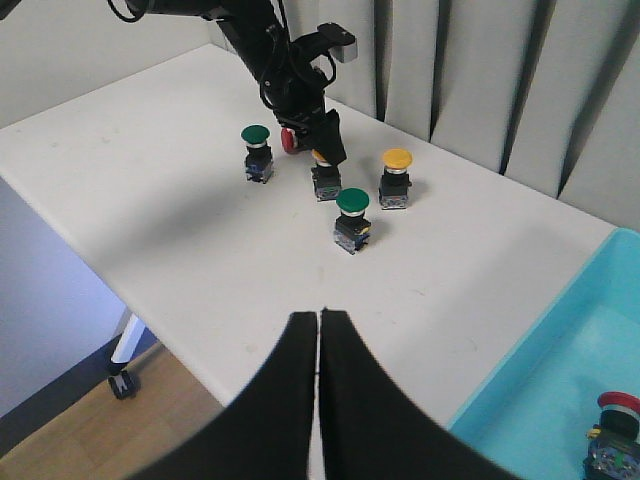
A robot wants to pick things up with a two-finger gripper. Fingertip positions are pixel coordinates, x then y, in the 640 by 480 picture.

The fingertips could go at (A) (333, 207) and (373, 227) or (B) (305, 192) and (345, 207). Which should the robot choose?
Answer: A

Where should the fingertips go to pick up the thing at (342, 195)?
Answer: [[328, 216], [376, 218]]

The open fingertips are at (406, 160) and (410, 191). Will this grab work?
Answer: Yes

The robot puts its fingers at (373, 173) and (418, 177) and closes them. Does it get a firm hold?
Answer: Yes

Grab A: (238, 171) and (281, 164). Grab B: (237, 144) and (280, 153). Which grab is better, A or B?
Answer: B

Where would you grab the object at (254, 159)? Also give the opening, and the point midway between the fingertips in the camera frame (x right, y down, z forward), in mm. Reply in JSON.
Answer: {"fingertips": [[236, 153], [278, 148]], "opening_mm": 58, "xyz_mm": [-82, -108, 687]}

